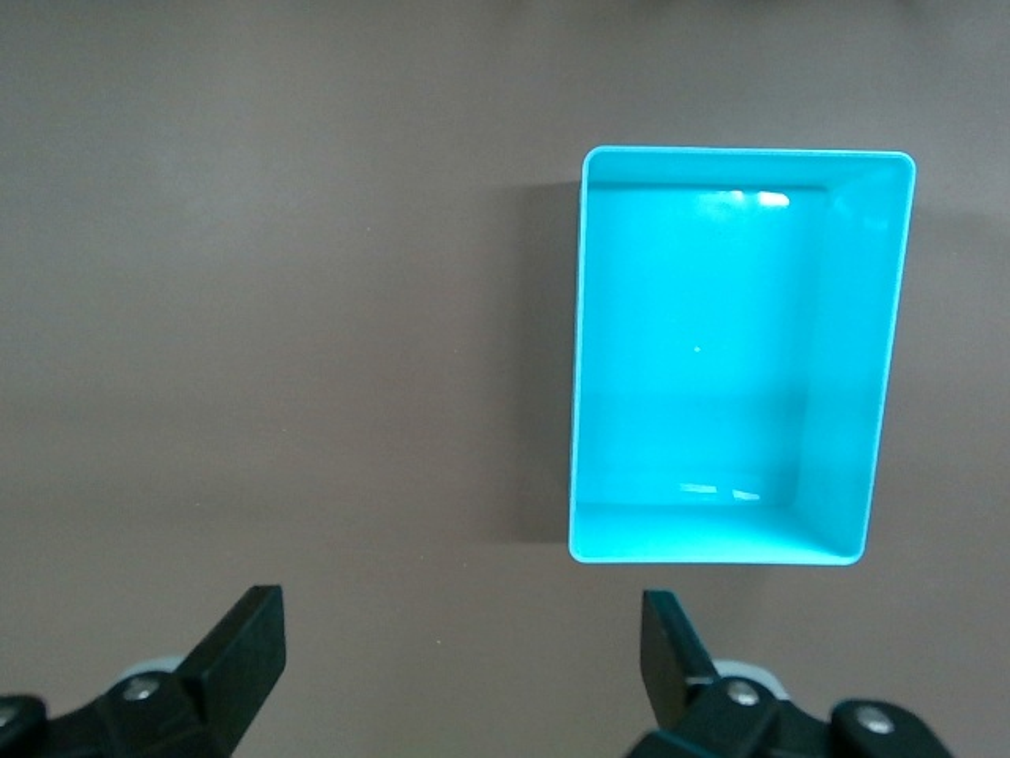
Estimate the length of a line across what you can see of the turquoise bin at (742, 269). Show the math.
Physical size ≈ 24.8 cm
Edge pixels: (576, 351), (889, 362)
Size in the image = √((889 − 576)² + (362 − 351)²) = 313 px
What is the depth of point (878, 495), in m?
0.583
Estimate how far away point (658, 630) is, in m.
0.129
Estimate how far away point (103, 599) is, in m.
0.609
